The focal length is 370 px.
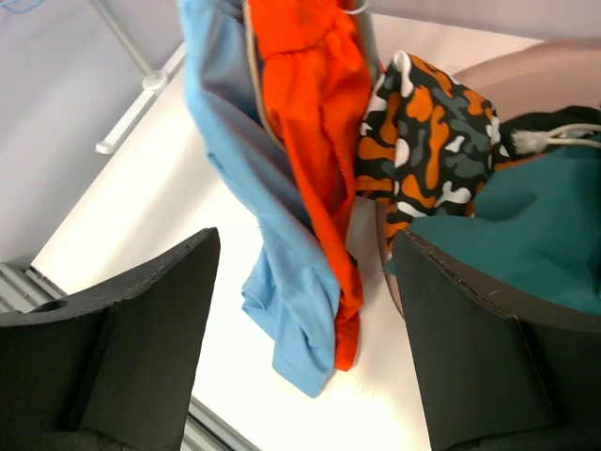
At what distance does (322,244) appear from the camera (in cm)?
31.8

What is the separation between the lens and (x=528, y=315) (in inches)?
2.79

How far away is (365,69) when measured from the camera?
304 millimetres

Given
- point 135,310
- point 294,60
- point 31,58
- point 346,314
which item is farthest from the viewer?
point 31,58

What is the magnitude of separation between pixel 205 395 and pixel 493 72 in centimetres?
53.3

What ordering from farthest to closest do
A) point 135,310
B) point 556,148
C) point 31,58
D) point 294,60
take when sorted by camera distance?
point 31,58 → point 556,148 → point 294,60 → point 135,310

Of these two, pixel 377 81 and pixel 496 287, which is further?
pixel 377 81

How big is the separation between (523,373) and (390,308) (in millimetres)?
402

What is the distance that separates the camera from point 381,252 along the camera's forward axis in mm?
357

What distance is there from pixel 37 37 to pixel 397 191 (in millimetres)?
622

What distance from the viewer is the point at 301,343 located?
1.346 feet

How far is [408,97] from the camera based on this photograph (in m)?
0.348

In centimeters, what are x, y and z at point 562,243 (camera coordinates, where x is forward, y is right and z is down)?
(27.4, 18.8, 1.9)

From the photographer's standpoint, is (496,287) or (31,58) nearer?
(496,287)

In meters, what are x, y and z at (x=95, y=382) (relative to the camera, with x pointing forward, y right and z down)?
(0.067, -0.043, 0.032)

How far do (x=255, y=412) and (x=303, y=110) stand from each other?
0.376 metres

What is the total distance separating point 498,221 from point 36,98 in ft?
2.324

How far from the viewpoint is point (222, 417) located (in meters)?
0.441

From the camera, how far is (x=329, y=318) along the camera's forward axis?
40.1cm

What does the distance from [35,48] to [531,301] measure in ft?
2.456

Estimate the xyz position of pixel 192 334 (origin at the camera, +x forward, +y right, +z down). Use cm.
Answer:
(11.9, -4.1, 3.9)

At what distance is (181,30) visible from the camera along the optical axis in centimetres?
77.4
